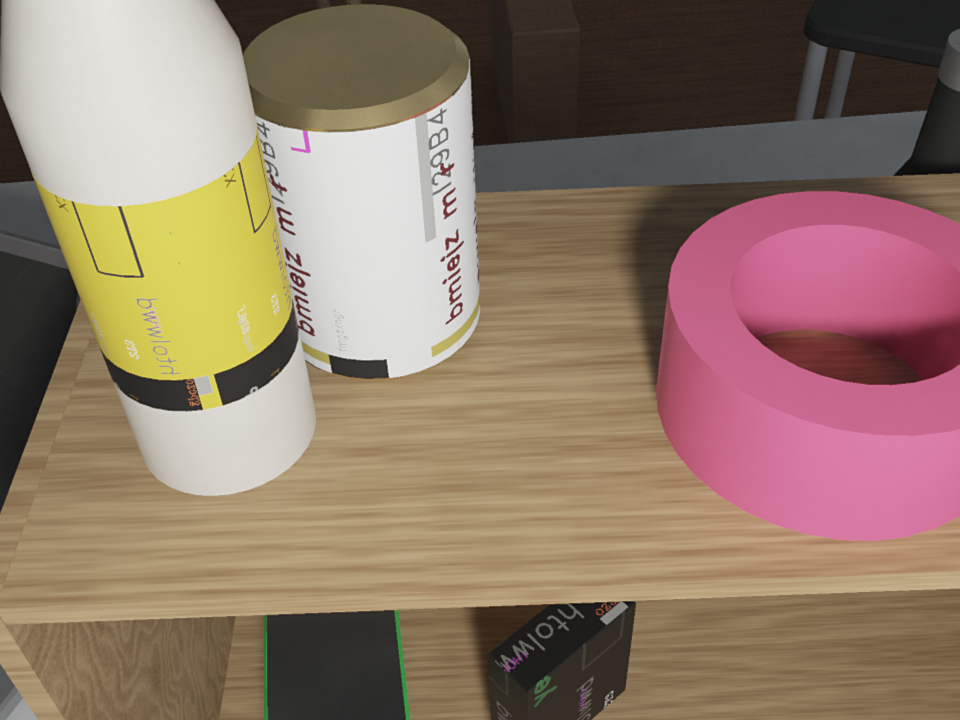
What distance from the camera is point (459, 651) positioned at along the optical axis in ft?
1.93

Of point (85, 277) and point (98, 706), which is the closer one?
point (85, 277)

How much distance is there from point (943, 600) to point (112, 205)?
51.9 centimetres

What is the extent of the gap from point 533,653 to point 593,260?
0.619ft

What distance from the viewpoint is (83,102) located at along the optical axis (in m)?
0.25

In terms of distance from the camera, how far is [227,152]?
0.27 meters

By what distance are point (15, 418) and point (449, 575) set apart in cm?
37.1

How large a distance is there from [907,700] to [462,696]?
234mm

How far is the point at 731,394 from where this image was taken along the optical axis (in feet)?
1.01

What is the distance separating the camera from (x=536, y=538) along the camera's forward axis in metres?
0.33

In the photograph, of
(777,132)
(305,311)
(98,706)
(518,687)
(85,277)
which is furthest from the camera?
(777,132)

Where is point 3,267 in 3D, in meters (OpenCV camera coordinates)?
(-0.255, -0.050, 0.569)

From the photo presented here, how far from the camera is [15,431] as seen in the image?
23.41 inches

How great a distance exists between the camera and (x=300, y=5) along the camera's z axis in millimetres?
2694

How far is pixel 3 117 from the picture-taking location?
2349 millimetres

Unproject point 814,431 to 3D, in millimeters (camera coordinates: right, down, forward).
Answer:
(93, 20, 297)

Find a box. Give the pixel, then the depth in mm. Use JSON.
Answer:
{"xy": [562, 662], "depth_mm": 488}

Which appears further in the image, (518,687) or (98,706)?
(518,687)
